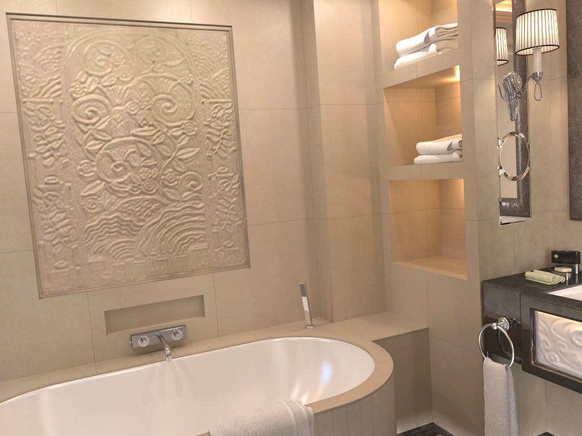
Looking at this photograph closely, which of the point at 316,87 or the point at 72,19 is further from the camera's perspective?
the point at 316,87

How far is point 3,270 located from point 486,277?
2.24 meters

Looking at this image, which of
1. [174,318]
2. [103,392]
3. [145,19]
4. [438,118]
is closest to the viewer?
[103,392]

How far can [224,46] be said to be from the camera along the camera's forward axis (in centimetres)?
273

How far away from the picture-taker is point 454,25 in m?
2.52

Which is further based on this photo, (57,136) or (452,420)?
(452,420)

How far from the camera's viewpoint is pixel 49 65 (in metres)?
2.38

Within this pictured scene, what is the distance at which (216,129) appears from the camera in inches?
108

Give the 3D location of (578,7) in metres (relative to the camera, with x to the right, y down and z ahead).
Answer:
(1.28, -0.94, 2.25)

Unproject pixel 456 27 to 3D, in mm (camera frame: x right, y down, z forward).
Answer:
(831, -956, 2528)

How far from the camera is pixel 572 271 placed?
7.37 feet

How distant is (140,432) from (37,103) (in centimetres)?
162

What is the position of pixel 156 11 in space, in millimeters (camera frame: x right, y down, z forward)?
(-679, -1047, 2547)

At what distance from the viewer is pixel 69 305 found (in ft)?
8.05

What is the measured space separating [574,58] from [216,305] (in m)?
2.14

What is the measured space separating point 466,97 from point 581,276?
964mm

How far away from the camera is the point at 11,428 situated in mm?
2142

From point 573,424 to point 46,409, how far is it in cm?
247

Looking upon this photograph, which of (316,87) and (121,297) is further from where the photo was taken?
(316,87)

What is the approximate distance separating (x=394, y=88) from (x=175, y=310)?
5.72 ft

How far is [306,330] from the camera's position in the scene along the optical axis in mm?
2801

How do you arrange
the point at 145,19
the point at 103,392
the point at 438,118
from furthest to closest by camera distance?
the point at 438,118, the point at 145,19, the point at 103,392

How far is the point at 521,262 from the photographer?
244cm
